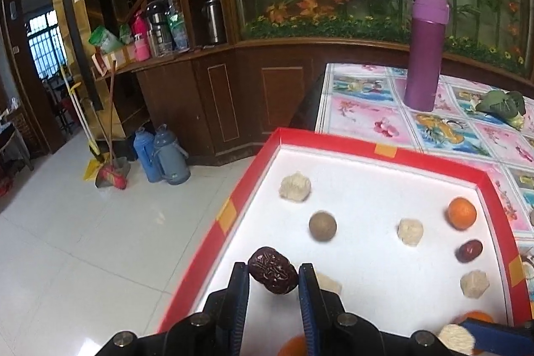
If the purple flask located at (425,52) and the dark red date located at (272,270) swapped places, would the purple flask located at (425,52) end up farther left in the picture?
Yes
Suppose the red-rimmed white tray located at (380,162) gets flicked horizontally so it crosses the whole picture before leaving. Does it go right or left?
Left
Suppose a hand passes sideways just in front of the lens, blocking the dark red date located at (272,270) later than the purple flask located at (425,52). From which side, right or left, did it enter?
Right
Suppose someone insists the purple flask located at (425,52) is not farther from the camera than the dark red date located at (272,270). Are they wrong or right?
Wrong
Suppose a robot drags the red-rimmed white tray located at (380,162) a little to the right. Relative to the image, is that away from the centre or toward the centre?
Away from the centre
